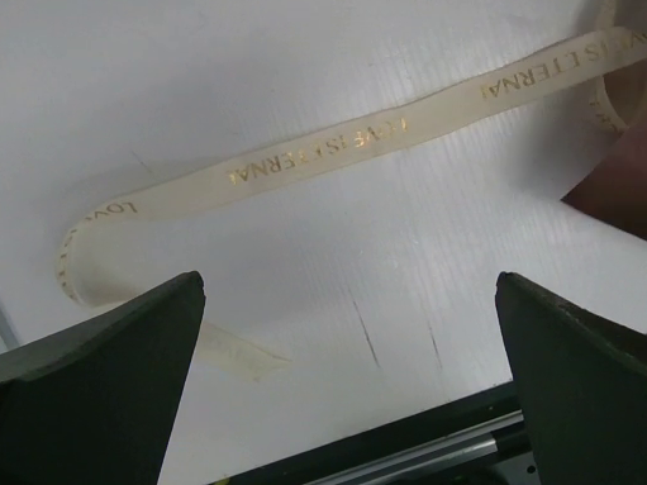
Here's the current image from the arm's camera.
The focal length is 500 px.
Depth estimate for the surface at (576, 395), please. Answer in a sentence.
The distance between the lens and the surface at (576, 395) is 9.4 cm.
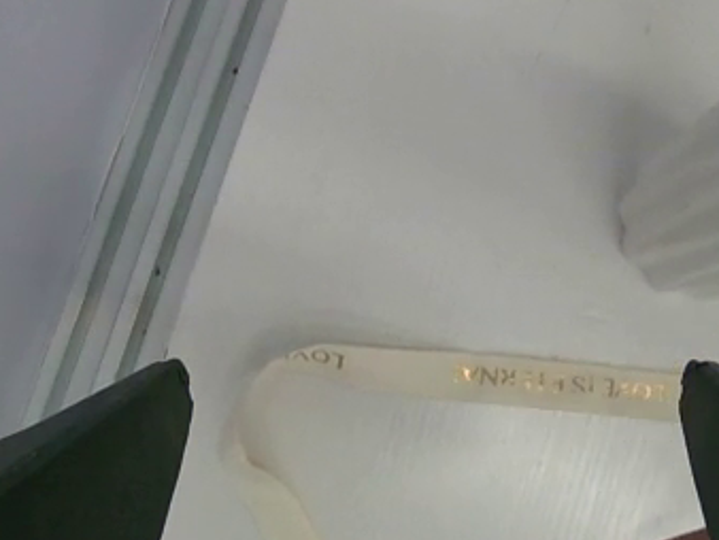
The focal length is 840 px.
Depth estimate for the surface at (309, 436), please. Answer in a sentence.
The distance between the lens and the surface at (309, 436) is 42.7 cm.
